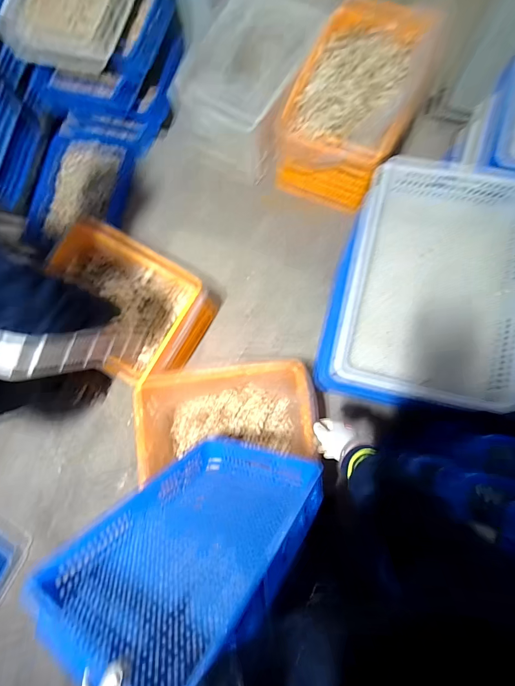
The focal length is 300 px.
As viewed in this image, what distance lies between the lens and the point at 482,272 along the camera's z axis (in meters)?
0.852

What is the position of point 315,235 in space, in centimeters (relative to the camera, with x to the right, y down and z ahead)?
(26.1, -48.9, 146.5)

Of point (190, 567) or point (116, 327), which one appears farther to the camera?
point (116, 327)

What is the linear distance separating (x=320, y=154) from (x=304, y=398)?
947mm

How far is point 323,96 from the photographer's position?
1.266 m

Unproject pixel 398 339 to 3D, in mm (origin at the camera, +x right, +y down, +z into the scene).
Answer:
(381, -5, 854)

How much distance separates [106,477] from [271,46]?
2100 millimetres

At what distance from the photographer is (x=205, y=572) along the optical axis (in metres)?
0.629

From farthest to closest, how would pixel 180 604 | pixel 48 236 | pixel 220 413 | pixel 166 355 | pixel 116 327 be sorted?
pixel 48 236 > pixel 220 413 > pixel 166 355 > pixel 116 327 > pixel 180 604

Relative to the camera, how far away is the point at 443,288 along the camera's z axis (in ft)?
2.886

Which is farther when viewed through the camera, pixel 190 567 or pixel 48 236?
pixel 48 236

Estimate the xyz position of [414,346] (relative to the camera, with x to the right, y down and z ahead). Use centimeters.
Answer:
(42.4, 1.5, 85.9)

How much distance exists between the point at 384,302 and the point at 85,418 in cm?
133.7

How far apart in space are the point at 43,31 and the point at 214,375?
1515 mm

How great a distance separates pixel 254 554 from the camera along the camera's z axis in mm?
655

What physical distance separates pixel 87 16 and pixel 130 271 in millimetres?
899

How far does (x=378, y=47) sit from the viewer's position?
128.3 centimetres

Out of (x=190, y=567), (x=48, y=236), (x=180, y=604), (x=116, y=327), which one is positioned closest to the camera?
(x=180, y=604)

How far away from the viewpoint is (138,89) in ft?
4.666

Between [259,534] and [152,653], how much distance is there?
11.79 inches

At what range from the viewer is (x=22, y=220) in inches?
59.42

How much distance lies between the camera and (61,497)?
131.6 cm

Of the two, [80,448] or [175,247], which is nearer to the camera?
[80,448]
